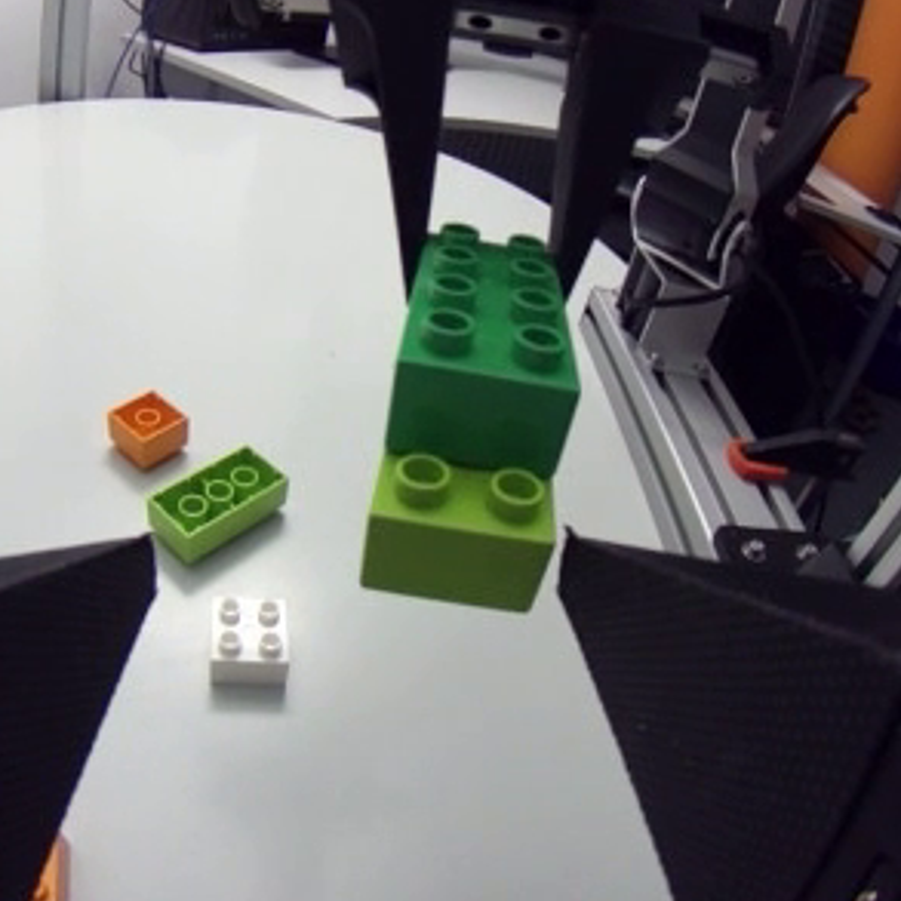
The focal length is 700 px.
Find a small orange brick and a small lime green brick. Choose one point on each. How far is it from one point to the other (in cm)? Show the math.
Small orange brick: at (149, 425), depth ≈ 35.2 cm
Small lime green brick: at (462, 521), depth ≈ 11.0 cm
Difference across the image ≈ 12.3 cm
Depth difference = 35.2 − 11.0 = 24.2 cm
Distance = √(difference across the image² + depth difference²) = √(12.3² + 24.2²) = 27.1 cm
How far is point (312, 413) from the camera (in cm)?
41.6
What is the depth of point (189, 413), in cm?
39.7
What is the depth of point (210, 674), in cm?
25.7
